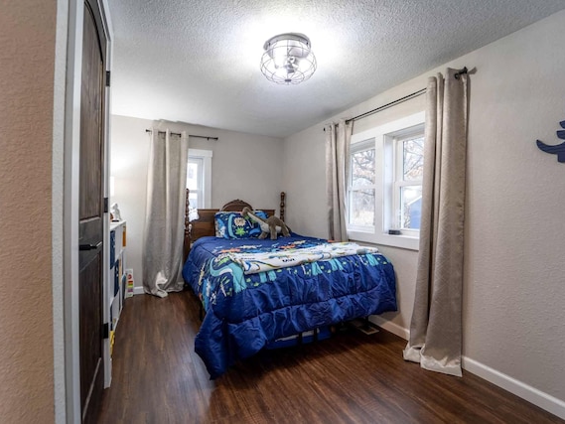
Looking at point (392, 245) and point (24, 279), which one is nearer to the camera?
point (24, 279)

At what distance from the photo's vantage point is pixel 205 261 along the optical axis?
243 cm

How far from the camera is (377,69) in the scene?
216cm

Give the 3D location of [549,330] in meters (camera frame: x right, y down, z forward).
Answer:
(1.55, 0.68, 1.56)

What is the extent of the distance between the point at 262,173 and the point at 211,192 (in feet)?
2.90

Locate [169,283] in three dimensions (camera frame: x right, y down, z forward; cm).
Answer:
(-148, 93, 338)

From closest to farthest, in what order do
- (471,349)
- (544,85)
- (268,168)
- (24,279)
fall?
(24,279) → (544,85) → (471,349) → (268,168)

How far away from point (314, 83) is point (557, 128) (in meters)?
1.70

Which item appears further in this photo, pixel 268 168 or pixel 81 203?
pixel 268 168

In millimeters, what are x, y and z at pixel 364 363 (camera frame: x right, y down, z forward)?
(605, 1119, 1941)

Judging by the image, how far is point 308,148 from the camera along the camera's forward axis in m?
3.70

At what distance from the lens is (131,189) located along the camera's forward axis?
3.35 meters

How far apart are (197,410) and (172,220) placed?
2.42 m

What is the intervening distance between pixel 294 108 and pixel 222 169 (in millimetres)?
1456

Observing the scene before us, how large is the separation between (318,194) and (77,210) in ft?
9.54

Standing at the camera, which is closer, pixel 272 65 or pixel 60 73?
pixel 60 73

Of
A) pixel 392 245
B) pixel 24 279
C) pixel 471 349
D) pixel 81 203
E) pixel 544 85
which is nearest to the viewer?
pixel 24 279

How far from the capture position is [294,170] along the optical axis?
4004mm

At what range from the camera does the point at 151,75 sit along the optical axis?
2264mm

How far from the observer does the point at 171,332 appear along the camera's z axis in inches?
92.1

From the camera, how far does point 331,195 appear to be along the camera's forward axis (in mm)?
3051

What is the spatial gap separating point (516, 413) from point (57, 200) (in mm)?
2395

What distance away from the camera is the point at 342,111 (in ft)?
10.1
